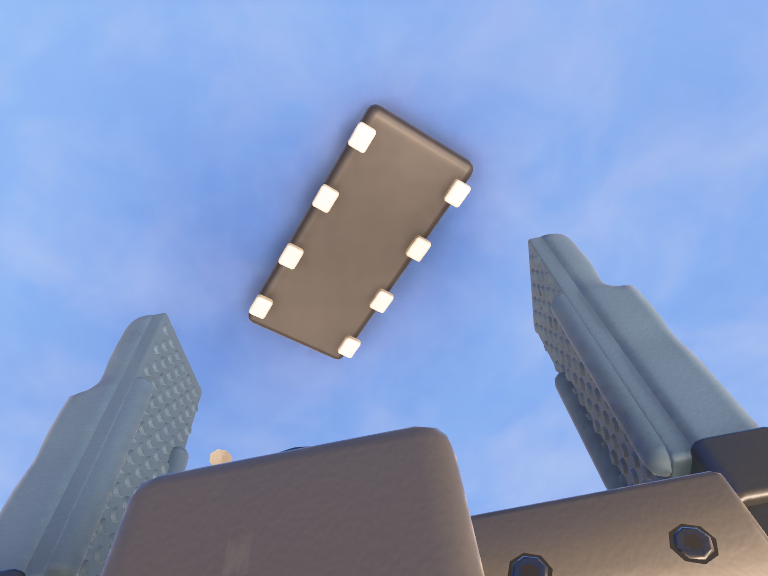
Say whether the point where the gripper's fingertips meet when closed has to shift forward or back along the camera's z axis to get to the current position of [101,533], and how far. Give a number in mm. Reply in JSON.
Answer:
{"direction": "back", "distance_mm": 53}

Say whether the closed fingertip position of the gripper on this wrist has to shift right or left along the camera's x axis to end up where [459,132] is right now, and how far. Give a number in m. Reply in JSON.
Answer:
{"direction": "right", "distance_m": 0.032}

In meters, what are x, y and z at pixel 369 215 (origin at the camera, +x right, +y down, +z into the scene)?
(-0.005, -0.024, 0.194)

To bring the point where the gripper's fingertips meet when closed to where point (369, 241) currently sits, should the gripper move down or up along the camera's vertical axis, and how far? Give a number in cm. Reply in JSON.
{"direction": "up", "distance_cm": 2.4}

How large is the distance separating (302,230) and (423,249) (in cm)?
4.1

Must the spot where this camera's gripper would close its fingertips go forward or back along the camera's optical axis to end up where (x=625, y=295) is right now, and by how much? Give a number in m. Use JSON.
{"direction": "back", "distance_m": 0.039}

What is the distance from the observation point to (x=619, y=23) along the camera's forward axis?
0.176 meters

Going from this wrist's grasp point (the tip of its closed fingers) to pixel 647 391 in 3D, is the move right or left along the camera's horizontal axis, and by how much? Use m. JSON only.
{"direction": "right", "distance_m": 0.051}

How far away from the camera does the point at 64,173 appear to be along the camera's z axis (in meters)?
0.188

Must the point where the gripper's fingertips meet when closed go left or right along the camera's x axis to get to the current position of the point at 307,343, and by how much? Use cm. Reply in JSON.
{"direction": "left", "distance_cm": 2.1}

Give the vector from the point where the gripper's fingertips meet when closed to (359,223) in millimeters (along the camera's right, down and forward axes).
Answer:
(-1, -30, 37)

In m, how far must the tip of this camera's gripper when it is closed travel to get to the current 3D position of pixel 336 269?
0.048

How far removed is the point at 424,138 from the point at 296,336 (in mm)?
86

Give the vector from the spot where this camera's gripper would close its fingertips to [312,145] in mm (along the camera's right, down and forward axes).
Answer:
(-16, -54, 31)

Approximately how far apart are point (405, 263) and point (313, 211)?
37mm

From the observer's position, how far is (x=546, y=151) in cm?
19.5

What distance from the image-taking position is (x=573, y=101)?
0.615ft

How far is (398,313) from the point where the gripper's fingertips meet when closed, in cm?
6.7

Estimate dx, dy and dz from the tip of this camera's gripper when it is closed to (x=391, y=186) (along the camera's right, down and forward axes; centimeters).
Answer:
(1.0, -4.1, 3.1)

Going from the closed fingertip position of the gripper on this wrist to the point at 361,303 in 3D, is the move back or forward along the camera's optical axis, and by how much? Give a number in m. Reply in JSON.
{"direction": "forward", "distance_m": 0.053}
